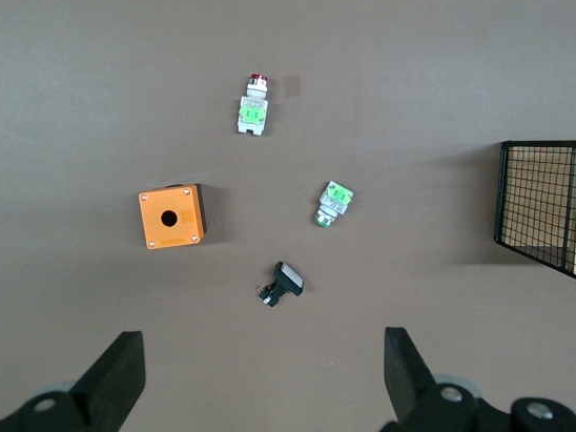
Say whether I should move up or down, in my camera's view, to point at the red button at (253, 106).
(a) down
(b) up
(b) up
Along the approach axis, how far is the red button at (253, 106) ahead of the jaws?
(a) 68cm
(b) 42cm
(b) 42cm
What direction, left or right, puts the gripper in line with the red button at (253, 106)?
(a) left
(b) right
(a) left
